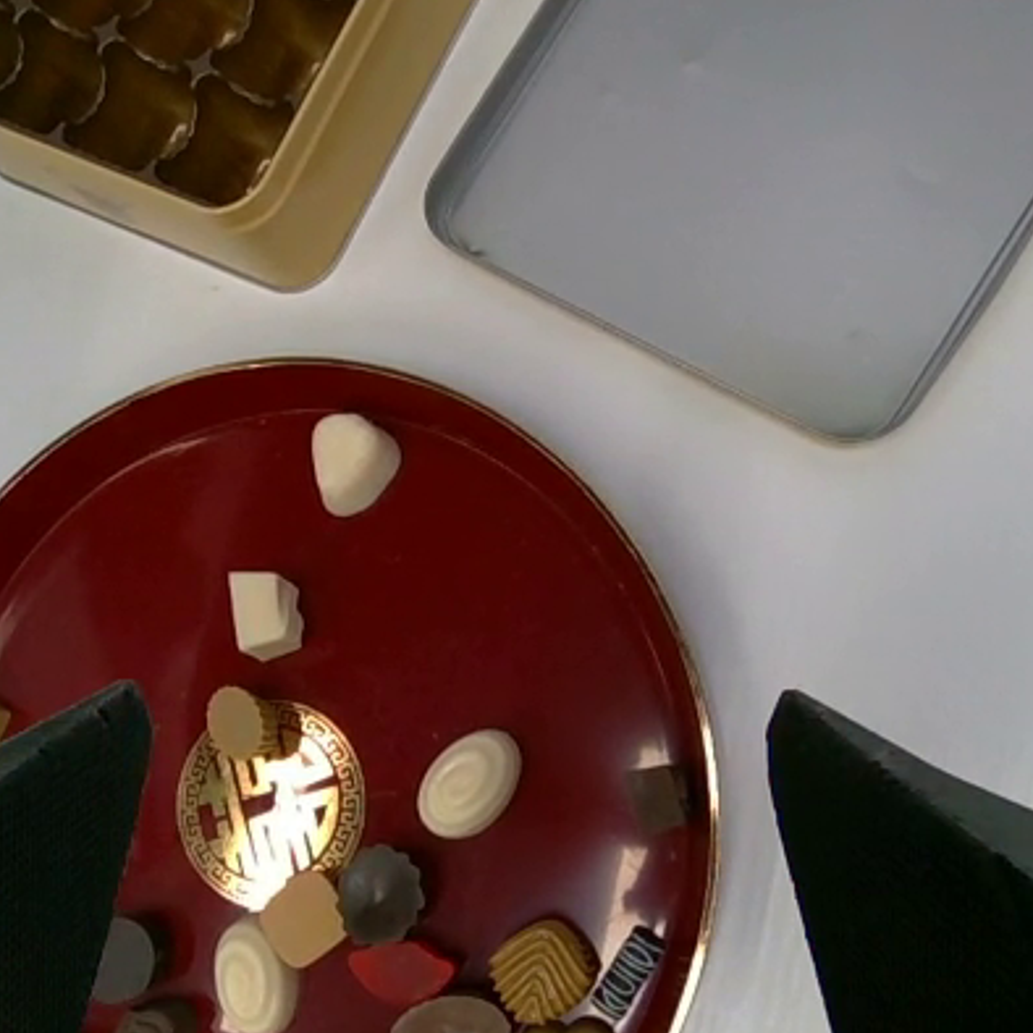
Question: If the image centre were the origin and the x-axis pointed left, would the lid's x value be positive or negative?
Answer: negative

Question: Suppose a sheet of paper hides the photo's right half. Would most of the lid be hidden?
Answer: yes

